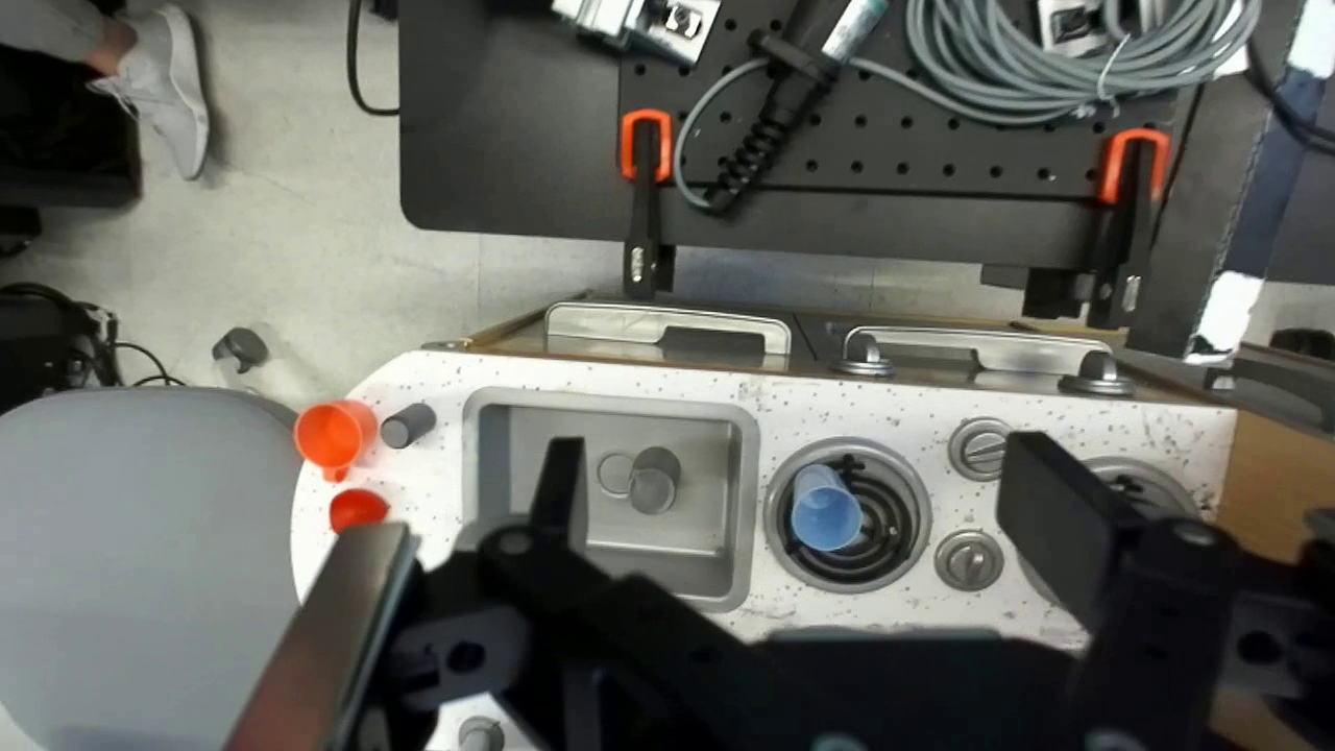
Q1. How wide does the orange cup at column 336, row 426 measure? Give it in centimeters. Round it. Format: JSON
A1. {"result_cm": 6}

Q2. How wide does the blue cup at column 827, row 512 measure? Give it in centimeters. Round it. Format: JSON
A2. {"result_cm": 5}

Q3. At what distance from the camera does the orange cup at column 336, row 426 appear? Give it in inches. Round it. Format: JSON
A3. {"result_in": 25}

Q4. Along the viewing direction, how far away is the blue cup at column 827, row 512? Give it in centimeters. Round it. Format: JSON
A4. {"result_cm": 56}

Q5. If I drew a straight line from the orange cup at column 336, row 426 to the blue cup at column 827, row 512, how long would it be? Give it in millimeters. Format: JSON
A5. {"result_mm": 397}

